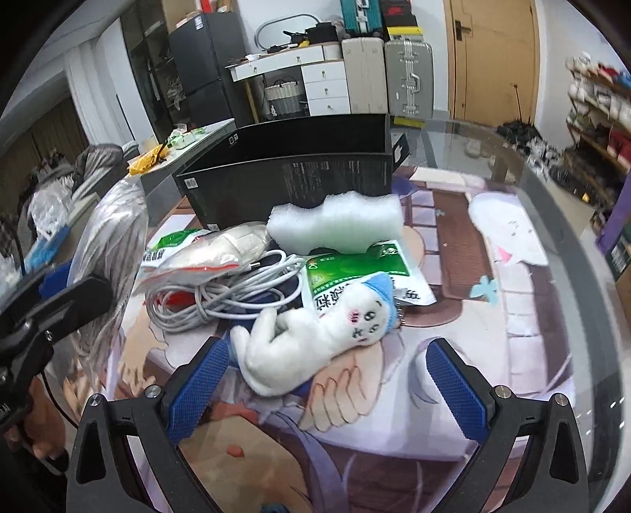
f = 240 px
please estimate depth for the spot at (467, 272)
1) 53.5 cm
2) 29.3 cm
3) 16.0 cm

3

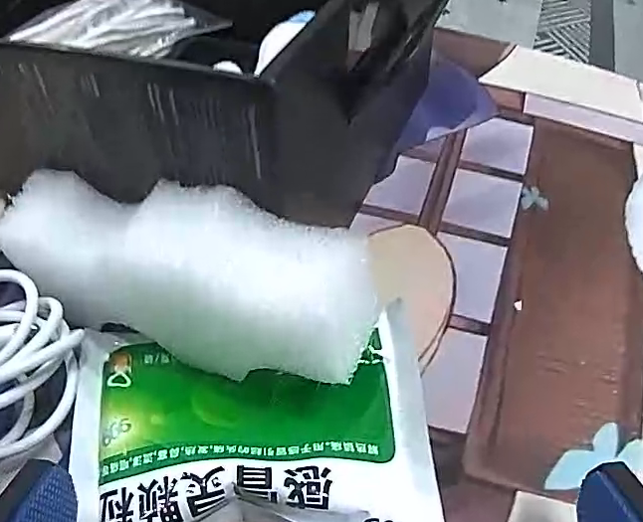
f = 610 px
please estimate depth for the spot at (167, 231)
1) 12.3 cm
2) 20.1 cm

1

